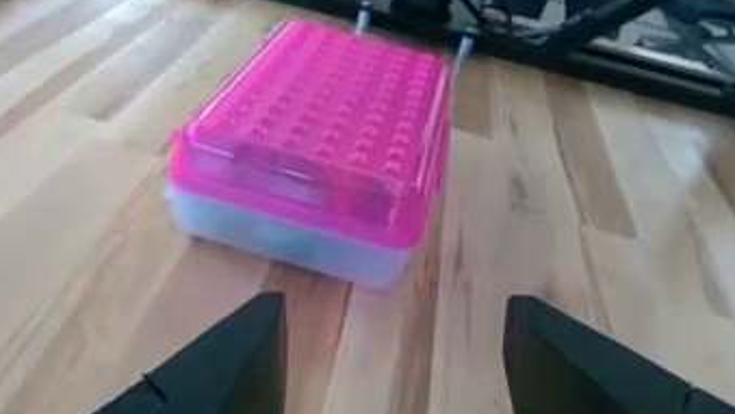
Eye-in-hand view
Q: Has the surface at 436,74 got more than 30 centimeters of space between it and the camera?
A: yes
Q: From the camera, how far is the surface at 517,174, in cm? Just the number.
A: 52.0
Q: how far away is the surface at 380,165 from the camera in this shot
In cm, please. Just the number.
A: 34.4
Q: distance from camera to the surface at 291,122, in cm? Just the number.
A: 35.5
